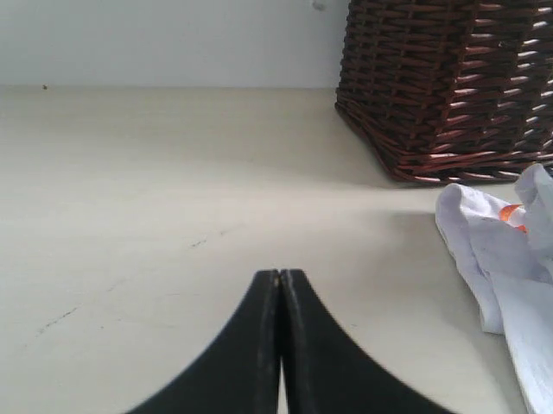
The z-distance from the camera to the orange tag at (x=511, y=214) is 15.9 inches.
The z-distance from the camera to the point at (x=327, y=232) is 15.3 inches.
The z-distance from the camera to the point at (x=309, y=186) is 17.6 inches.
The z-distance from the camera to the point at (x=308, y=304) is 3.7 inches.
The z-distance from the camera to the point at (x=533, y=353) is 11.3 inches.
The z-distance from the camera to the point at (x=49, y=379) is 10.4 inches.
